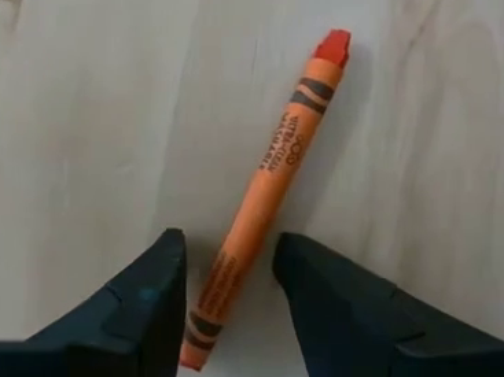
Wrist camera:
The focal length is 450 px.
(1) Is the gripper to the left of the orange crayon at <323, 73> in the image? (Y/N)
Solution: Y
